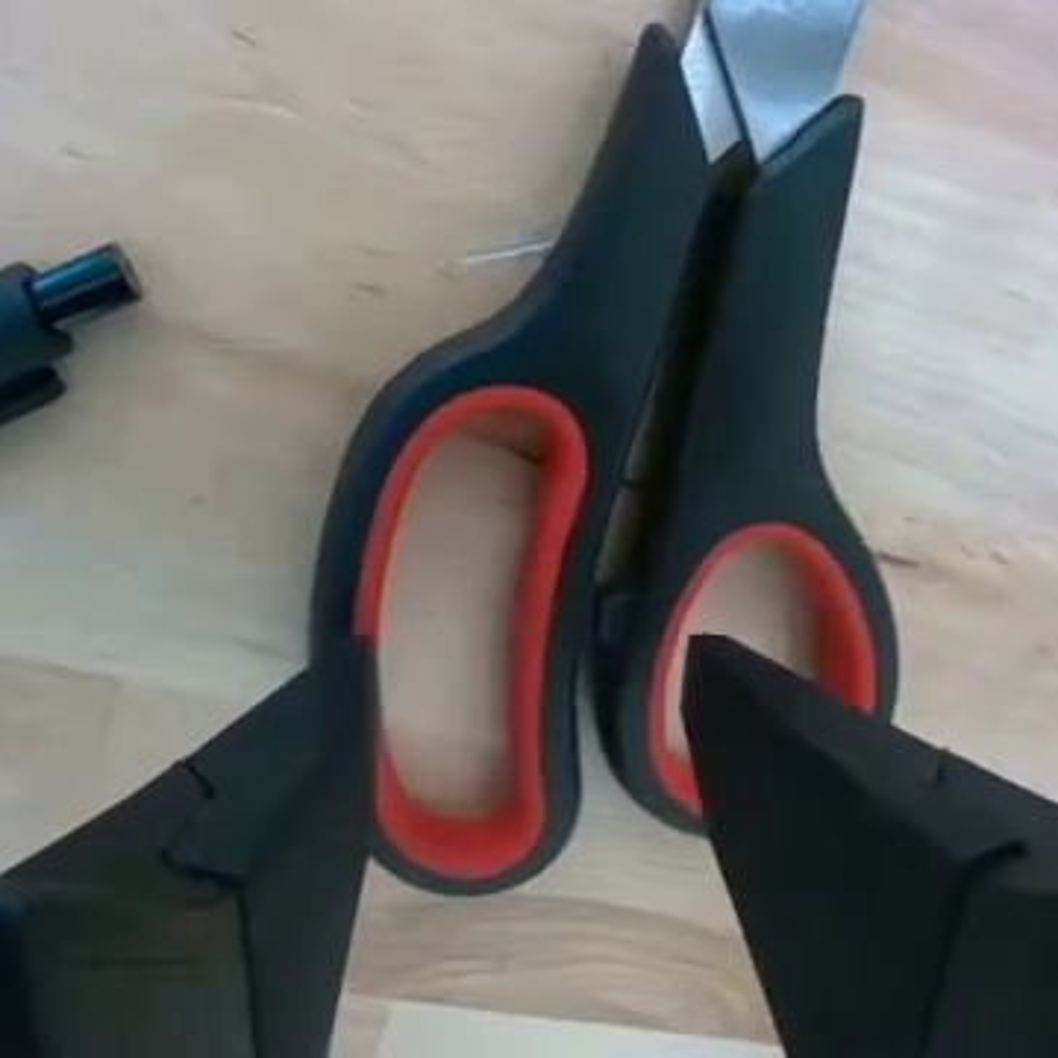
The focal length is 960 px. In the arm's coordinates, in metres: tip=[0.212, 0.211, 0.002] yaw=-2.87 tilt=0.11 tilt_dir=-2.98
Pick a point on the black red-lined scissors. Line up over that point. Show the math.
Black red-lined scissors: pixel (709, 486)
Spot straight below the gripper: (549, 670)
Error right in the image ≈ 0.018 m
Error up in the image ≈ 0.022 m
Image right, in the arm's axes = (cos(yaw), sin(yaw)) = (cos(-2.87), sin(-2.87)) = (-0.963, -0.268)
Image up, in the arm's axes = (-sin(yaw), cos(yaw)) = (0.268, -0.963)
Move = error right * image right + error up * image up = 0.018 * (-0.963, -0.268) + 0.022 * (0.268, -0.963) = (-0.011, -0.026) m
Goal = tip + move = (0.212, 0.211) + (-0.011, -0.026) = (0.201, 0.185) m
Length of the move = sqrt((-0.011)^2 + (-0.026)^2) = 0.028 m
Lined up before the move (within 0.02 m)? 0.028 >= 0.02, so no
